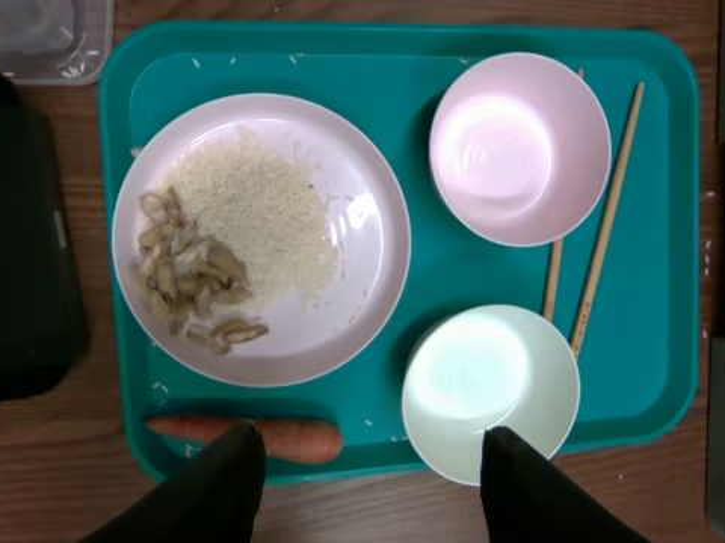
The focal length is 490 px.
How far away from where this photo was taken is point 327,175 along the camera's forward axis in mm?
332

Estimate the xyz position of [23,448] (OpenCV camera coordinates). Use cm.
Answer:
(-22.3, 11.7, 32.6)

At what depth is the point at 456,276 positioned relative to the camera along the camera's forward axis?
35.1 cm

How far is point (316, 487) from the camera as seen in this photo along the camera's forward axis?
0.352 metres

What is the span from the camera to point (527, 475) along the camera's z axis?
0.071 metres

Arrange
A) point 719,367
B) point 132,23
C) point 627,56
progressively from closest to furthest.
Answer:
point 132,23 → point 627,56 → point 719,367

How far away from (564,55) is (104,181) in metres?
0.323

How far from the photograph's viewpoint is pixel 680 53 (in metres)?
0.345

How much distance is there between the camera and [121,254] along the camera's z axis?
30.7 centimetres

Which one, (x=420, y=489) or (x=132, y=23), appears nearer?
(x=132, y=23)

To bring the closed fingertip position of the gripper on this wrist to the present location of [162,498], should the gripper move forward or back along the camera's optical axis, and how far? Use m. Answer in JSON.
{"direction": "back", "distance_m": 0.031}

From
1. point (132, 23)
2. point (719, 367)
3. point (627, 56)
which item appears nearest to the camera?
point (132, 23)

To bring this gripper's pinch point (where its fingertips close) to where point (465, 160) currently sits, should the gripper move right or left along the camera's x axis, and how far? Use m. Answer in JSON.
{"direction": "right", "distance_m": 0.071}

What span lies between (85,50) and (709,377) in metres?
0.514

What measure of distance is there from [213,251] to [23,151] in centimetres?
13.6

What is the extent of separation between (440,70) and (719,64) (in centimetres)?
22.3

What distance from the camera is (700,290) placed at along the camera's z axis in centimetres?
37.9

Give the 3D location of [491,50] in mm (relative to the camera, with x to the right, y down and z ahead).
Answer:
(90, -155, 339)

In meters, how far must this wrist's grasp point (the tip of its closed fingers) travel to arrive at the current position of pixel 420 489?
0.299

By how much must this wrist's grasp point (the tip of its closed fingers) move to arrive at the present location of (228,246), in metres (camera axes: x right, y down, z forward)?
(-0.086, -0.050, 0.220)

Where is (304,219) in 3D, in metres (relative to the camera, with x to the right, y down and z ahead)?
(-0.039, -0.035, 0.329)

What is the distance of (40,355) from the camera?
32.2 cm

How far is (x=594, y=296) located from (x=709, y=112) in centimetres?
17.0

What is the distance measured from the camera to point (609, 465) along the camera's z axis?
0.380 meters

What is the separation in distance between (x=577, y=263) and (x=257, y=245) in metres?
0.233

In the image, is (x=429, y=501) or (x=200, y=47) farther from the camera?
(x=429, y=501)

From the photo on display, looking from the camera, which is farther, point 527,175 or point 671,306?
point 671,306
